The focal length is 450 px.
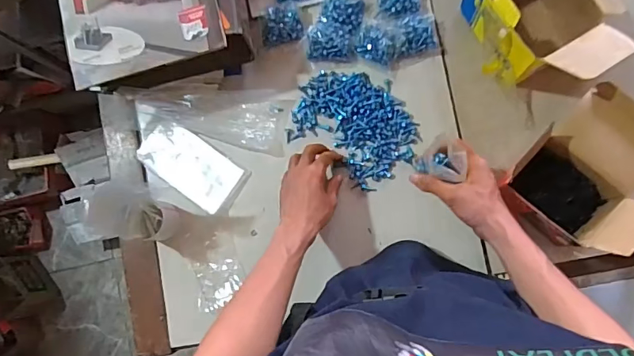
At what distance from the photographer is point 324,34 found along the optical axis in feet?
2.174

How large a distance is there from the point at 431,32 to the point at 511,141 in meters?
0.193

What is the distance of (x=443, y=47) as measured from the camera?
67.3 centimetres

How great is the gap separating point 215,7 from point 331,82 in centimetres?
18.7

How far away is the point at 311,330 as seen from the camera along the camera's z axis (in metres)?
0.295

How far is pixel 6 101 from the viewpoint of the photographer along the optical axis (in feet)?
4.118

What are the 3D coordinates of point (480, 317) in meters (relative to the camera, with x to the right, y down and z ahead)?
(0.126, 0.107, 0.333)

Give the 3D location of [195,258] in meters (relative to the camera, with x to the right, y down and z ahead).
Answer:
(-0.181, 0.122, 0.667)

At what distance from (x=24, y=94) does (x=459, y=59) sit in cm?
117.2

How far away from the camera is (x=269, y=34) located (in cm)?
68.6

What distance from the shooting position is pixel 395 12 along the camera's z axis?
2.200 ft

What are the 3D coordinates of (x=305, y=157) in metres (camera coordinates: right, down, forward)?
(-0.015, -0.027, 0.614)

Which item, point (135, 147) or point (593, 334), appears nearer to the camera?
point (593, 334)

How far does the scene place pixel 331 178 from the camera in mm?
652

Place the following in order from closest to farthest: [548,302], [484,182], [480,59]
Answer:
[548,302] → [484,182] → [480,59]

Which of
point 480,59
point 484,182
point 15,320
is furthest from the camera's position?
point 15,320

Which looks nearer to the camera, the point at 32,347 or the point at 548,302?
the point at 548,302

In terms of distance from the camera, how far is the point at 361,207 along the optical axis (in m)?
0.651

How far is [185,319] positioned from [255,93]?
355mm

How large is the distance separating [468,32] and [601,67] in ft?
0.672

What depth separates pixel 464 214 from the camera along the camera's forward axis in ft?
1.709

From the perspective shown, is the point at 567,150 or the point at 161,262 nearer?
the point at 567,150

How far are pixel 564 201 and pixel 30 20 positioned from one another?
132.0cm
